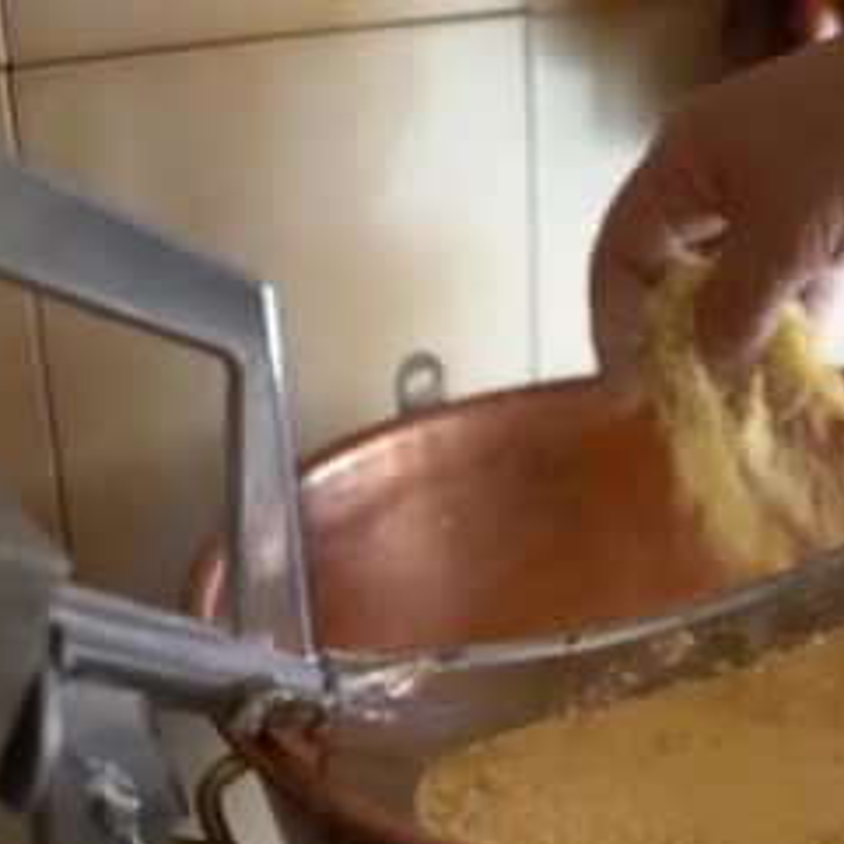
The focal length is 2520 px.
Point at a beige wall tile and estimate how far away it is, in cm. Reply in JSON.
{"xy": [302, 222], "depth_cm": 83.8}
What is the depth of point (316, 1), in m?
0.81
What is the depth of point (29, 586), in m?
0.55
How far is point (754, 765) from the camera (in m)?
0.83
